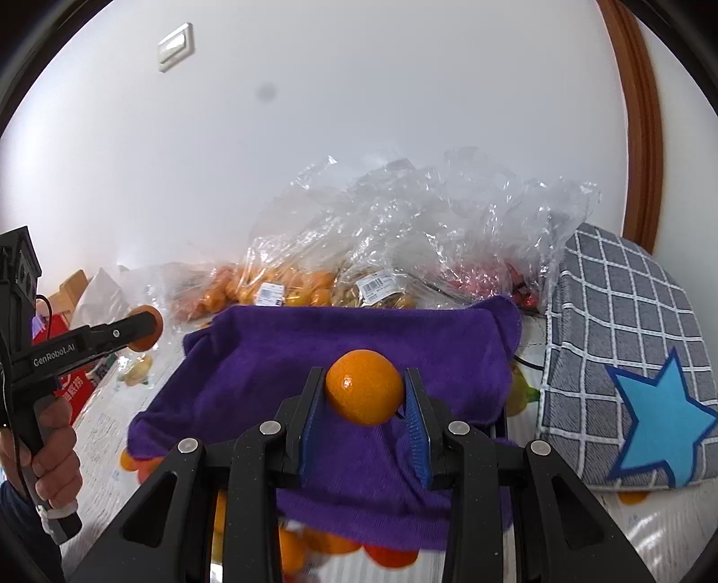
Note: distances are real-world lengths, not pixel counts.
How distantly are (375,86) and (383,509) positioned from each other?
0.48 metres

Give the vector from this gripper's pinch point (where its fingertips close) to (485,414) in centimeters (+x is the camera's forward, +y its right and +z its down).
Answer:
(5.2, 8.9, 4.5)

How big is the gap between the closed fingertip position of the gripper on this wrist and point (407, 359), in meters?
0.15

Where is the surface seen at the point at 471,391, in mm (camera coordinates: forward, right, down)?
(220, 93, 75)

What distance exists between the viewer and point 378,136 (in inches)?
13.91

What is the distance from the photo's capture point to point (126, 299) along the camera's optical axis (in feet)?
1.08

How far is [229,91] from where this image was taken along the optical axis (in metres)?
0.32

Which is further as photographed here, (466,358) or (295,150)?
(295,150)

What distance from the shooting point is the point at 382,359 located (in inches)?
4.62

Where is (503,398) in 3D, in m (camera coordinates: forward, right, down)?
(0.180, 0.104, 0.070)

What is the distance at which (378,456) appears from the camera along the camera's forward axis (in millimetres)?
192

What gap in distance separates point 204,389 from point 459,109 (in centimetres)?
50.6

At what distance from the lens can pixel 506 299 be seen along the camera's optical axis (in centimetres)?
25.2

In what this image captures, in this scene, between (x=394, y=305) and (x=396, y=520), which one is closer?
(x=396, y=520)

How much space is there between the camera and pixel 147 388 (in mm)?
288

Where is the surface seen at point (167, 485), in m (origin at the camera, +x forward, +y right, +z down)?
(0.046, -0.051, 0.047)

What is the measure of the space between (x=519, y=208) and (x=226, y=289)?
0.45 m

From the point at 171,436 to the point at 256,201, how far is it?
38.5 centimetres

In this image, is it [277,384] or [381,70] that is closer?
[277,384]

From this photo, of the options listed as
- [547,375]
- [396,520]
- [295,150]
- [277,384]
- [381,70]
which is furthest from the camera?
[295,150]

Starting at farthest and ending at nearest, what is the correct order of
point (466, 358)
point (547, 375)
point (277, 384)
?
point (277, 384) > point (466, 358) > point (547, 375)

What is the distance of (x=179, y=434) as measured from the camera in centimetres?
21.7

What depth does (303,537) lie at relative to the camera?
0.14 m

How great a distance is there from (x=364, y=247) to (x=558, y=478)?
347 mm

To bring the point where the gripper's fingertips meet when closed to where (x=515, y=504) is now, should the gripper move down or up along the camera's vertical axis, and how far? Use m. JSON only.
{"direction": "down", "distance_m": 0.020}

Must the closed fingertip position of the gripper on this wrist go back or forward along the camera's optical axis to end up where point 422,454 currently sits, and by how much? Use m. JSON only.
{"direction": "back", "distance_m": 0.058}

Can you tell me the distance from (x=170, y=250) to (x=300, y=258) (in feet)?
1.22
